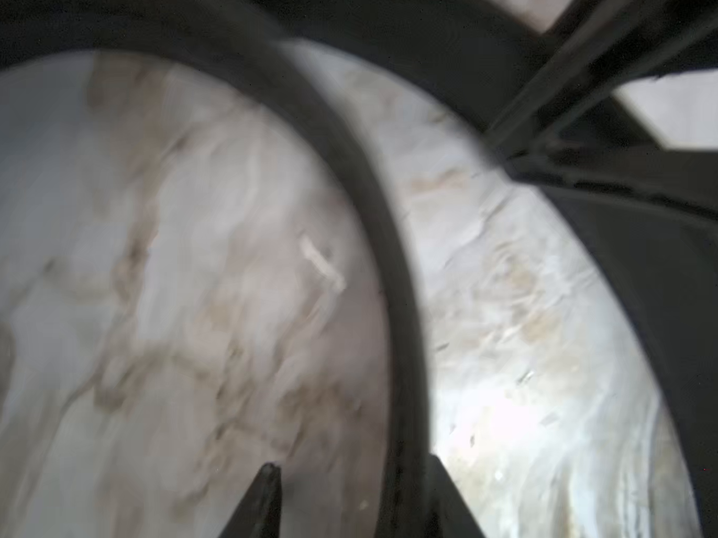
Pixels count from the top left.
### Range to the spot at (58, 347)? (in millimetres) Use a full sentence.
Seen from the camera, the spot at (58, 347) lies at a depth of 87 mm.

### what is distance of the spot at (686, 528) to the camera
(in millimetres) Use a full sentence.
The range from the camera to the spot at (686, 528) is 109 mm.

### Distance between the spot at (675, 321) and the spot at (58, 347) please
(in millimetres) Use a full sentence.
Between the spot at (675, 321) and the spot at (58, 347), the distance is 168 mm.

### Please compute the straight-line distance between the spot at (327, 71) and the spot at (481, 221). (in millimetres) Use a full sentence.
The spot at (327, 71) and the spot at (481, 221) sit about 60 mm from each other.

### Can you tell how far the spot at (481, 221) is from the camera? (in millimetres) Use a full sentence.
The spot at (481, 221) is at a depth of 105 mm.

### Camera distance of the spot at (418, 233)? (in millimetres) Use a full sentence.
The spot at (418, 233) has a depth from the camera of 102 mm.

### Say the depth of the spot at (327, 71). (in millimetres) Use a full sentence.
The depth of the spot at (327, 71) is 101 mm.

